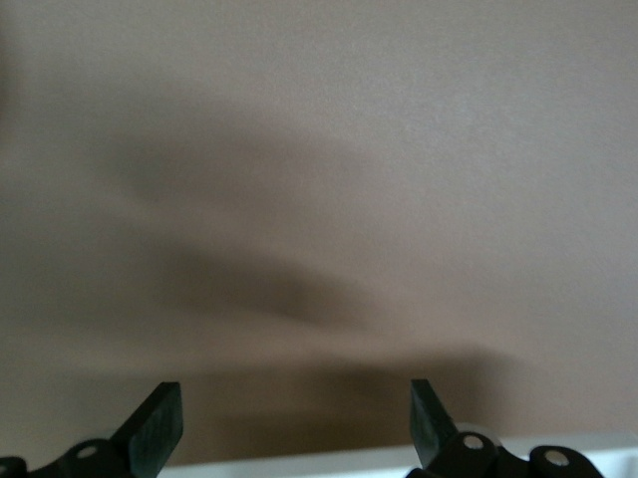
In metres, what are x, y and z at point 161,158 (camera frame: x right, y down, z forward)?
(-0.084, -0.045, 0.202)

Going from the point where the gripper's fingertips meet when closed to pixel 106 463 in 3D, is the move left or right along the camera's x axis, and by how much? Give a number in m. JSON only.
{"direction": "left", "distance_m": 0.045}

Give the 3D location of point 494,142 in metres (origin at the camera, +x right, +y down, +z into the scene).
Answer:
(0.091, -0.053, 0.203)

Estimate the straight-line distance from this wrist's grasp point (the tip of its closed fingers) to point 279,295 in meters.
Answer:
0.072

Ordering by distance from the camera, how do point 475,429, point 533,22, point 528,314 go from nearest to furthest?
point 533,22
point 528,314
point 475,429

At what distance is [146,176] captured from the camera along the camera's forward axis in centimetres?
20.5

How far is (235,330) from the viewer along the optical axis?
0.234 m

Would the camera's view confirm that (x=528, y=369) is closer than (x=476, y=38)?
No

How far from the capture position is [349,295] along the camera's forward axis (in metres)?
0.228

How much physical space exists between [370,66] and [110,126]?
0.446ft

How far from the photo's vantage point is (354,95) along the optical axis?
0.639 ft

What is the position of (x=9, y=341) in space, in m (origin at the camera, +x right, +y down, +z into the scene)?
(-0.191, 0.060, 0.234)

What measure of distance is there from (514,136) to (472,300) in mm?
95

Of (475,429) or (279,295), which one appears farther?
(475,429)

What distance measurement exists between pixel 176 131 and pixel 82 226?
7.7 centimetres

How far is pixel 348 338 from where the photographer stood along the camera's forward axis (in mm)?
236

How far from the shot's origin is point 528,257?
8.75 inches

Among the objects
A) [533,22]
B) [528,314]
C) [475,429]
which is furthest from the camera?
[475,429]

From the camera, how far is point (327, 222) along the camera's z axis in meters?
0.214

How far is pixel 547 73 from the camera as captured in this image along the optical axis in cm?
19.3

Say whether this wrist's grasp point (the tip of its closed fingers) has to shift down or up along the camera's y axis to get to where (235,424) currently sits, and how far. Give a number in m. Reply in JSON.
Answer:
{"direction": "down", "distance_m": 0.058}

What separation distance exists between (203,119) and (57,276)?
0.126 meters

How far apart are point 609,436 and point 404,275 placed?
0.190m

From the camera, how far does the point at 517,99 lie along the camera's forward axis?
0.197 meters

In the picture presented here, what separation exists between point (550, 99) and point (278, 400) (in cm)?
23.5

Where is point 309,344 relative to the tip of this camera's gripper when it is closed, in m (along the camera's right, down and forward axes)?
(0.003, 0.000, 0.073)
